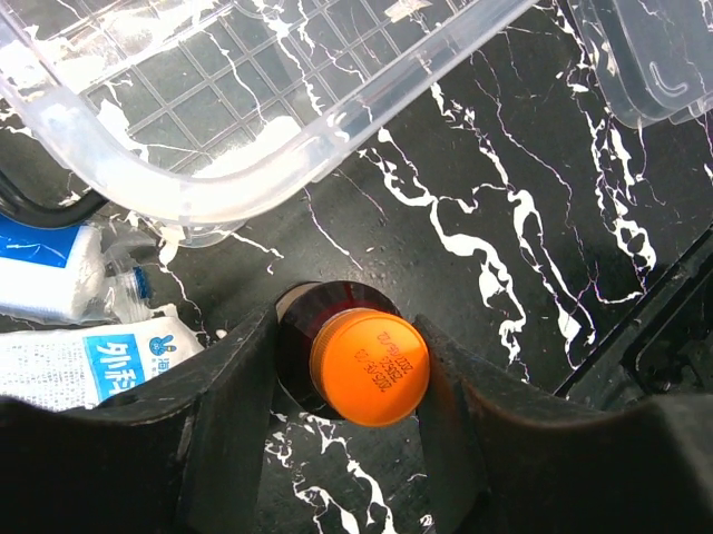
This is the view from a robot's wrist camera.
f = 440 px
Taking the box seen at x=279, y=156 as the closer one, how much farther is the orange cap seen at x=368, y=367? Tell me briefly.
Around 0.030 m deeper.
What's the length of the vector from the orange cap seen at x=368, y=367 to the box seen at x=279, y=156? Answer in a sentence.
That's roughly 0.055 m.
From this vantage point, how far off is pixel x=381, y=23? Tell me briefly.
0.217 m.
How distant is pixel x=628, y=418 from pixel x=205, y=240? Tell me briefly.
Best guess: 0.173 m.
